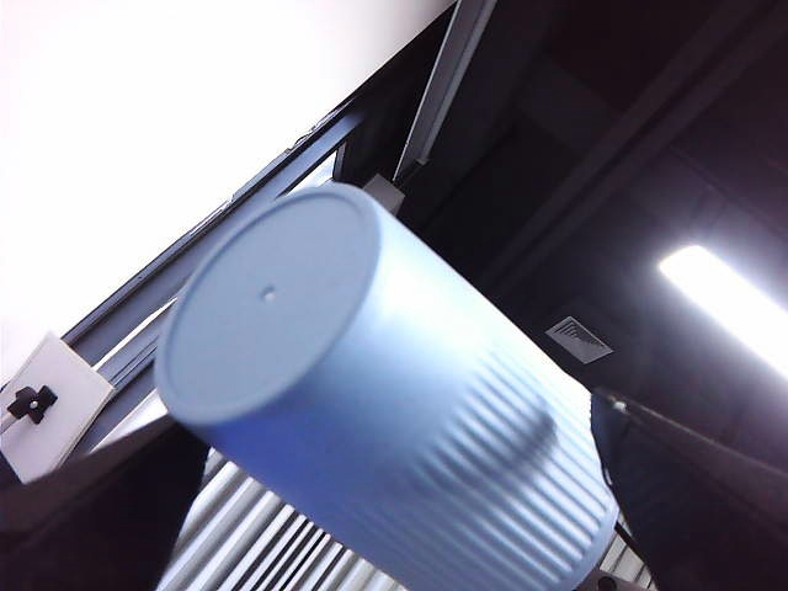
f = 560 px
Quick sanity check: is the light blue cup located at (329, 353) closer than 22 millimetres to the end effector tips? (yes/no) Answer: No
